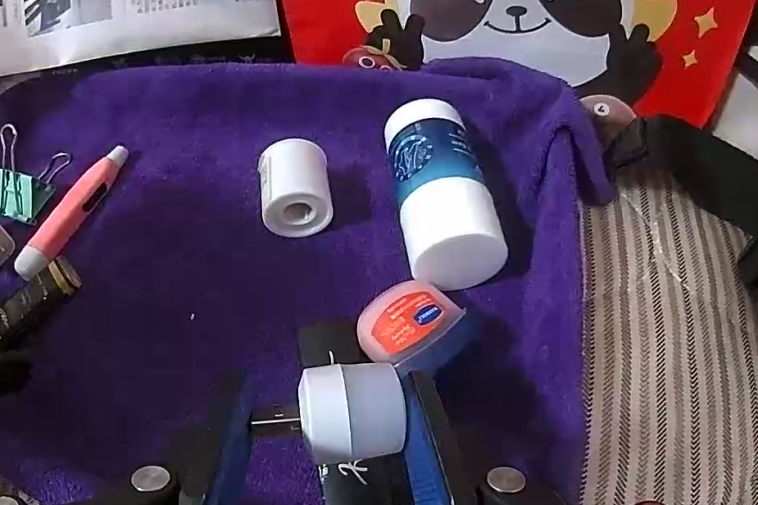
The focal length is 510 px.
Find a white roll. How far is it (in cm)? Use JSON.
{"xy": [293, 187], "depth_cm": 19.4}
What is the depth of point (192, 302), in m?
0.201
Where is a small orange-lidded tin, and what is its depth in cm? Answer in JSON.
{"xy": [413, 320], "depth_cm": 16.2}
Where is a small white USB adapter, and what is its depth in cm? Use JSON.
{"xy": [351, 409], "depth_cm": 10.3}
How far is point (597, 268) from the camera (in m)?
0.191
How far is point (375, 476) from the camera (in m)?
0.143
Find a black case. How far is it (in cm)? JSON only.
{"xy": [360, 484], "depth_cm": 14.1}
